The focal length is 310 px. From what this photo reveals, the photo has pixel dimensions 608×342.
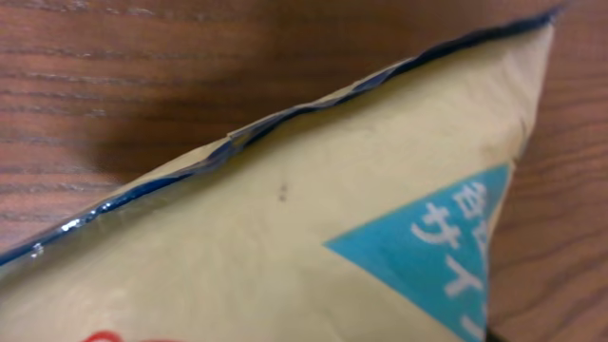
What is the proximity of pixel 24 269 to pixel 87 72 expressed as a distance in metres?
0.054

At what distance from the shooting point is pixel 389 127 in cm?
10.7

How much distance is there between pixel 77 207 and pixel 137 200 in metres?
0.016

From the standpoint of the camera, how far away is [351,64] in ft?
0.350

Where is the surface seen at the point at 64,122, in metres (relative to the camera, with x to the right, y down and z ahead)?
(-0.064, -0.013, 0.083)

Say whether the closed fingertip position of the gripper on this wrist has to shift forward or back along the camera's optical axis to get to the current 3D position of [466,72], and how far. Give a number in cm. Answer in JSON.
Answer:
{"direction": "forward", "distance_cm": 2.4}

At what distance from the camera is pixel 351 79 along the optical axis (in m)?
0.106

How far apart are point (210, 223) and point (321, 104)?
5.2cm

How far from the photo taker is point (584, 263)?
0.157 meters

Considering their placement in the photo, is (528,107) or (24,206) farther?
(528,107)

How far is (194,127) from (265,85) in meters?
0.026

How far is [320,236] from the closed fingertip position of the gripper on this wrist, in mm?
15

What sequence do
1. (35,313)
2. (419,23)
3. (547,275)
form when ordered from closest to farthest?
1. (35,313)
2. (419,23)
3. (547,275)

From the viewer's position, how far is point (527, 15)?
0.428ft

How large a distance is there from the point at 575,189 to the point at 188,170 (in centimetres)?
17.8

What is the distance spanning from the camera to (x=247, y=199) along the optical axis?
0.093m

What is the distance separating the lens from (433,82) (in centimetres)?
11.4

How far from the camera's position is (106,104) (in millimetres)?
85

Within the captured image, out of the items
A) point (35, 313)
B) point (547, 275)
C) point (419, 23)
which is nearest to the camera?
point (35, 313)

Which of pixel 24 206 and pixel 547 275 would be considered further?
pixel 547 275

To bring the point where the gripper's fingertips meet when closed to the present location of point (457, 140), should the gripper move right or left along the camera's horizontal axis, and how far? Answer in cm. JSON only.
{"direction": "right", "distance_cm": 5.9}

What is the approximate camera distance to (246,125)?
0.320 feet

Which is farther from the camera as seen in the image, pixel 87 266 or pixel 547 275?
pixel 547 275

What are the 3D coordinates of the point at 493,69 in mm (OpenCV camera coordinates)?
(78, -40, 123)

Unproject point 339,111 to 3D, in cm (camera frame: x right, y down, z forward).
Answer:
(1.3, -1.9, 10.3)

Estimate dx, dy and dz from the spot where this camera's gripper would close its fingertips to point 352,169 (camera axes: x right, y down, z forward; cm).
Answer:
(1.7, -3.5, 0.7)

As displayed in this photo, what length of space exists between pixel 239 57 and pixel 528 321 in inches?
6.96
